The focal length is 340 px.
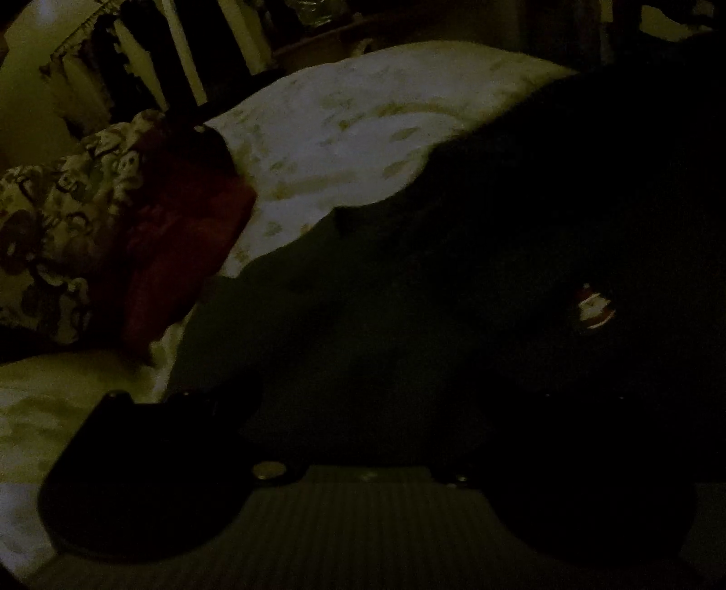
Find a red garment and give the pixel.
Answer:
[182,236]

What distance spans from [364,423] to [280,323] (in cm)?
11.2

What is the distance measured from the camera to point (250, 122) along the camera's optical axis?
68.5 cm

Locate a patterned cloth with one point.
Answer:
(59, 236)

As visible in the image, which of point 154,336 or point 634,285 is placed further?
point 154,336

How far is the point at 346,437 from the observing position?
167mm

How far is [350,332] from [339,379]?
0.04 metres

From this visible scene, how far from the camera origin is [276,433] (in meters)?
0.18

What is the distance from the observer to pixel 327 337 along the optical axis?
22.2 centimetres

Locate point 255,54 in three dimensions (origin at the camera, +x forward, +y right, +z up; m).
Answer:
(1.275, -0.547, 1.140)

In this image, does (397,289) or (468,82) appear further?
(468,82)

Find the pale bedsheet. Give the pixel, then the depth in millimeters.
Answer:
[345, 136], 484 millimeters

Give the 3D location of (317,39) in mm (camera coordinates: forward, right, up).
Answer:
(1253, -238, 1180)

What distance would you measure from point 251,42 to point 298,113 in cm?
110.5

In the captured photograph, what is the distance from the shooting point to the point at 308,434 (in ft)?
0.57

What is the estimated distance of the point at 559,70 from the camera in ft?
1.26

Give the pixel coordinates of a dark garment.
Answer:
(477, 282)

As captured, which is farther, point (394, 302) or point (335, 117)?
point (335, 117)

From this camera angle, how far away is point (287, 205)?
0.43 m

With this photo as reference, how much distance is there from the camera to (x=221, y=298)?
0.30 m

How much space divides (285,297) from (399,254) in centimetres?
9.9
